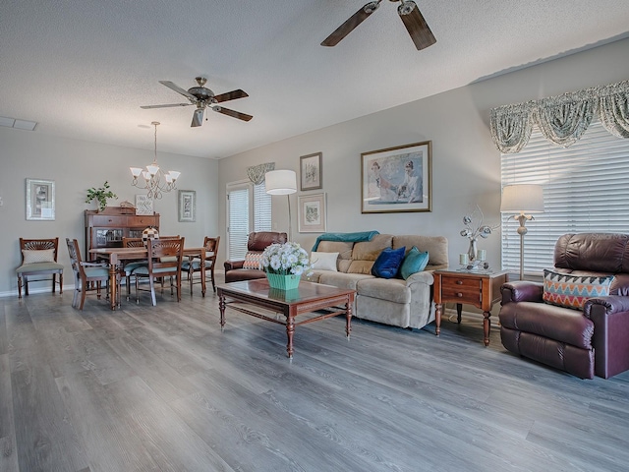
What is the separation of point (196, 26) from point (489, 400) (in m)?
3.49

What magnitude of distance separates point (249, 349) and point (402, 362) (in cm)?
132

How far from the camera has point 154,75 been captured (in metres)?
3.60

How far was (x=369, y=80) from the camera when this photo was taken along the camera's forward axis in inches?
149

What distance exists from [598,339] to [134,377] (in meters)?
3.26

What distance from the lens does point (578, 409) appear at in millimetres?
1982

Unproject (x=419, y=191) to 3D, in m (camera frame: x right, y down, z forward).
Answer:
(1.37, -0.58, 4.38)

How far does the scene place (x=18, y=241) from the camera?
5.60m

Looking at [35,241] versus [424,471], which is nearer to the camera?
[424,471]

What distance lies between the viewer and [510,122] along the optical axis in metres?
3.51

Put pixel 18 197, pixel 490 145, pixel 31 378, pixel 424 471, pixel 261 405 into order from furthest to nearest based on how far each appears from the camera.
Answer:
pixel 18 197, pixel 490 145, pixel 31 378, pixel 261 405, pixel 424 471

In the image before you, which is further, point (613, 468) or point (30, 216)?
point (30, 216)

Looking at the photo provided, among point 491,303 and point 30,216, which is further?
point 30,216

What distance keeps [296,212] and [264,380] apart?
400cm

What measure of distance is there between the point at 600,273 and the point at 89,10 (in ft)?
15.0

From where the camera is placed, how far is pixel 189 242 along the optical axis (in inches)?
300

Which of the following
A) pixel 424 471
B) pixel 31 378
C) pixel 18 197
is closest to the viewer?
pixel 424 471

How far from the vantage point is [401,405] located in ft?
6.64

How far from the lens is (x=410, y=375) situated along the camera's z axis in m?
2.45

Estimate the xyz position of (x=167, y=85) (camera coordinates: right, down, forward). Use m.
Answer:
(-1.41, -1.45, 3.22)

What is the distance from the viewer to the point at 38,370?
2.55 metres

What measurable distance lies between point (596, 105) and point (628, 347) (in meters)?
2.10

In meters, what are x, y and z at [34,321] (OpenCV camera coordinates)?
(-3.27, 0.99, 3.91)
